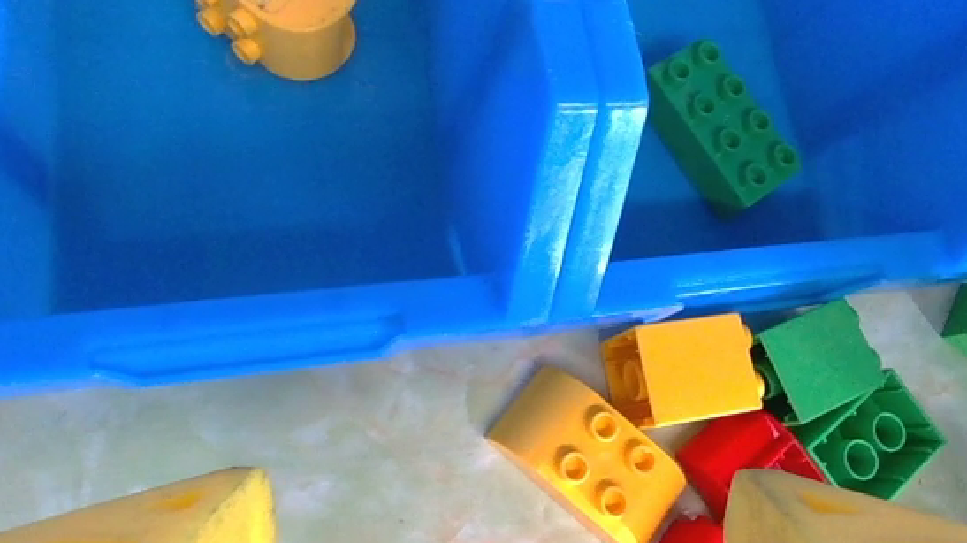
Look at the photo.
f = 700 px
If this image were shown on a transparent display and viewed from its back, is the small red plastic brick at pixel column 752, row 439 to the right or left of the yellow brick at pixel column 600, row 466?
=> left
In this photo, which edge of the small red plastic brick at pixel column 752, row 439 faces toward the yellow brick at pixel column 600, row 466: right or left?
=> left
